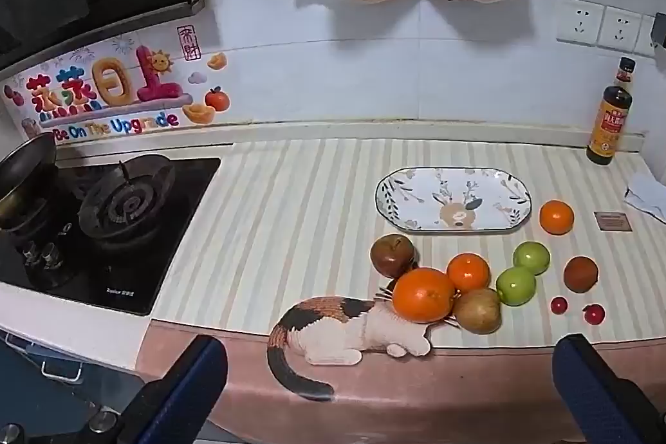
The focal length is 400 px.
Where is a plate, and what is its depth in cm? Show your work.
Location: (520, 194)
Endpoints: (374, 200), (531, 200)
Size in the image = 531 − 374 = 157 px
Physical size ≈ 28.6 cm
Distance from the camera = focal length × physical size / size in the image = 400 × 28.6 / 157 = 72.9 cm
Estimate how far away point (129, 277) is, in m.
0.618
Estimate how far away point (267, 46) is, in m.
0.714
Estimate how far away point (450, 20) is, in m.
0.665
